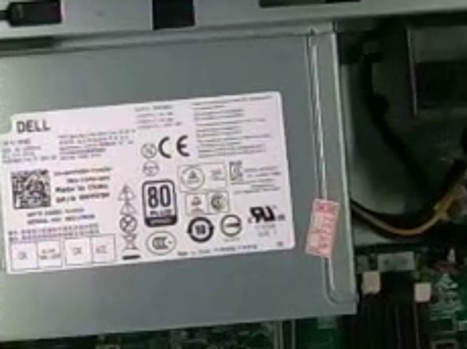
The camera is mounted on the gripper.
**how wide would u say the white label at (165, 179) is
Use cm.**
4.2 cm

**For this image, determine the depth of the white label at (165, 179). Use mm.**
216 mm

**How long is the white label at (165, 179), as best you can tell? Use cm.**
7.7 cm

